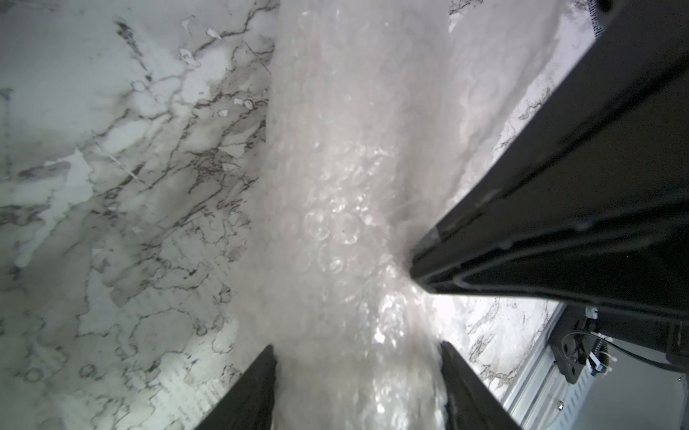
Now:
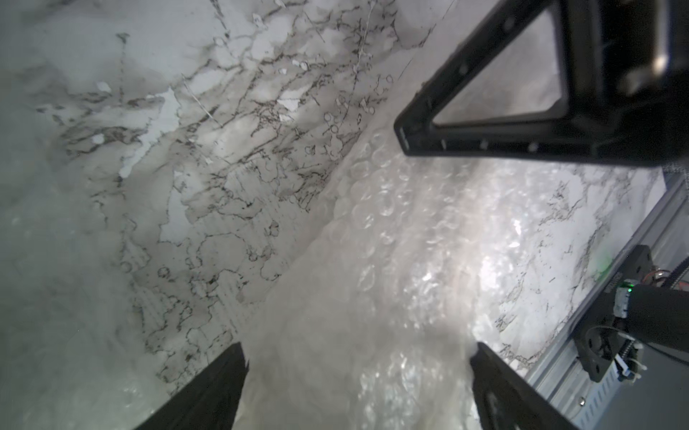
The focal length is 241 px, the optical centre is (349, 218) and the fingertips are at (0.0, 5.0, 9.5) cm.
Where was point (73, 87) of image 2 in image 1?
out of view
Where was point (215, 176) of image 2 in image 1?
[147, 246]
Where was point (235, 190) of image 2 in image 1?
[174, 258]
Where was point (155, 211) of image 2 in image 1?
[70, 301]
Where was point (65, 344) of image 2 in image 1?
out of view
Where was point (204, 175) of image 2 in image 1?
[132, 248]
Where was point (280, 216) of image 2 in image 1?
[231, 279]
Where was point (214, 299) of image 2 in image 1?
[156, 388]
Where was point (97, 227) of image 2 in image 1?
out of view
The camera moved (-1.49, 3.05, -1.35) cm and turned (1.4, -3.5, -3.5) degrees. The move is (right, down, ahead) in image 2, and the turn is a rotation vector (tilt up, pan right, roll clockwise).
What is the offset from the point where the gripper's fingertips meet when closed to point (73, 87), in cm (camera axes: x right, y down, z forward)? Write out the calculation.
Same point in image 1: out of view, so can't triangulate
Depth ≈ 10.7 cm
Right of the camera ≈ -12.3 cm
Down from the camera ≈ -5.5 cm
From the fingertips = (right, down, depth) - fingertips = (-12.3, -5.5, 10.7) - (0.0, 5.0, 9.5) = (-12.3, -10.5, 1.2) cm
Would the fingertips close on that exact spot? no
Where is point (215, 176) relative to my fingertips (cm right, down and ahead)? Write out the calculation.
Same point in image 1: (147, 246)
Lens distortion: small
With the camera's turn undone = (147, 246) rotated by (-1.4, 3.5, 3.5) degrees = (169, 239)
Disparity in y = 239 - 176 = 63 px
Pixels from centre = 239 - 218 = 21 px
Depth = (focal length * move down - pixels from centre * move ahead) / disparity = (241 * 3.05 - 21 * (-1.35)) / 63 = (735.05 - (-28.35)) / 63 = 763.4 / 63 = 12.1 cm
Right of the camera = (x - centre x) * depth / focal length = (215 - 349) * 12.1 / 241 = -6.7 cm
Down from the camera = (y - centre y) * depth / focal length = (176 - 218) * 12.1 / 241 = -2.1 cm
From the fingertips = (right, down, depth) - fingertips = (-6.7, -2.1, 12.1) - (0.0, 5.0, 9.5) = (-6.7, -7.1, 2.6) cm
Would the fingertips close on that exact spot? no
